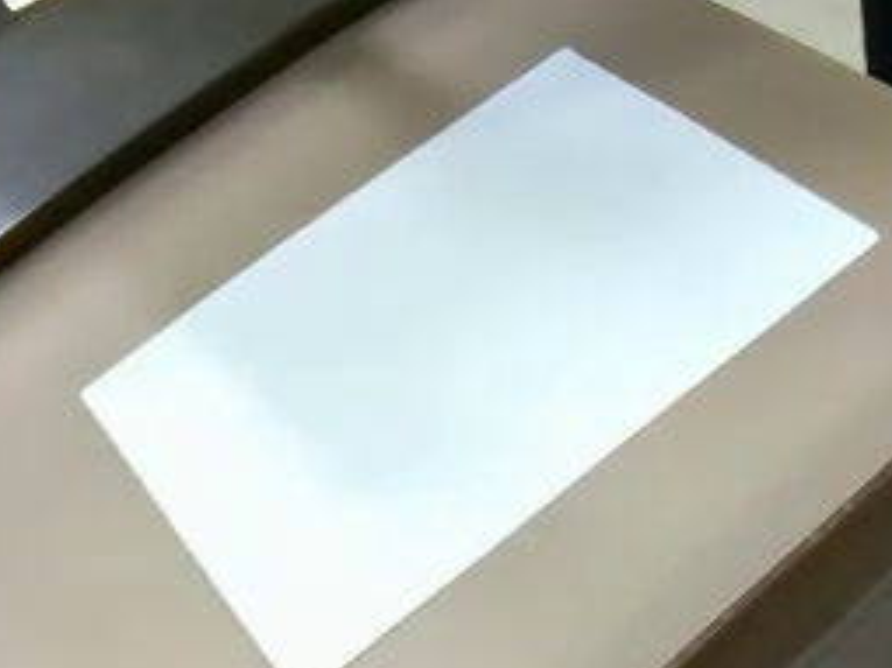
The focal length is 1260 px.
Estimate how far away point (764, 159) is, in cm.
54.5
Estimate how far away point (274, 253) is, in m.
0.586
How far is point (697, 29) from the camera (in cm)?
60.6
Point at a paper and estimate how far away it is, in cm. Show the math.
Position in the image: (421, 368)
Opposite edges: (190, 546), (717, 141)
Apparent size = √((717 - 190)² + (546 - 141)²) = 665 px
True size ≈ 29.4 cm
Depth = focal length · true size / apparent size = 1260 · 29.4 / 665 = 55.7 cm
